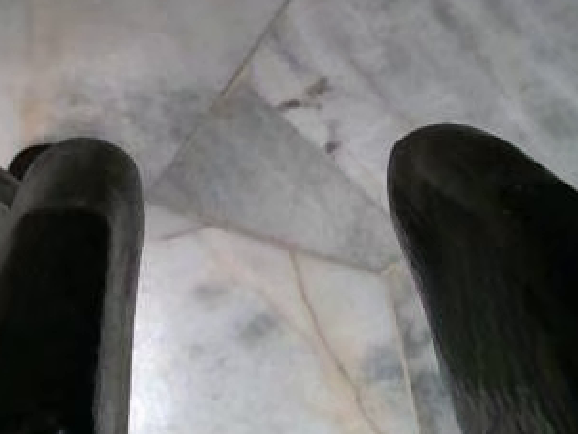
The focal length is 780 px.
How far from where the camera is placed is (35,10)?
1.952 feet

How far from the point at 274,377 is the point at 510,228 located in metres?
0.627

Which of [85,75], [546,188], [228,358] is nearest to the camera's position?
[546,188]

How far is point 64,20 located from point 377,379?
0.405 meters

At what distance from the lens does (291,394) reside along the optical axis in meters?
0.694

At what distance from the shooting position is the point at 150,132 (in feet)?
2.082

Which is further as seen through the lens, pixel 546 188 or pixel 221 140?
pixel 221 140

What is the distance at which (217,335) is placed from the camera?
67.4 centimetres

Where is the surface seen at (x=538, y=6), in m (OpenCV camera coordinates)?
(0.214, -0.184, 0.695)

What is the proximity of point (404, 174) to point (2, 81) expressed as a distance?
0.565 meters

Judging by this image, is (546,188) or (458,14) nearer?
(546,188)

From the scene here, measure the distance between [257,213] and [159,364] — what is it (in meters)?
0.152

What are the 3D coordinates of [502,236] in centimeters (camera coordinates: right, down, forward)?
(2.0, 0.2, 7.8)

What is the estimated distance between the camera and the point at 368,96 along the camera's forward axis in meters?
0.674

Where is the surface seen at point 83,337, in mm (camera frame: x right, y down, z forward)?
(-16, 9, 59)

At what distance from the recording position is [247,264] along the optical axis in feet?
2.202

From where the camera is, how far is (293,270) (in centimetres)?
68.0

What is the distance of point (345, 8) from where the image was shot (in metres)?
0.657

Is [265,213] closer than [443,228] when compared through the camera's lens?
No

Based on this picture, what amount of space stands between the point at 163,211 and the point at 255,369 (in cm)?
15.7

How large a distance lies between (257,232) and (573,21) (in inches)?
13.03

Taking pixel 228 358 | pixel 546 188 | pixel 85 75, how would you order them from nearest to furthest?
1. pixel 546 188
2. pixel 85 75
3. pixel 228 358

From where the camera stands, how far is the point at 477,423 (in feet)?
0.284
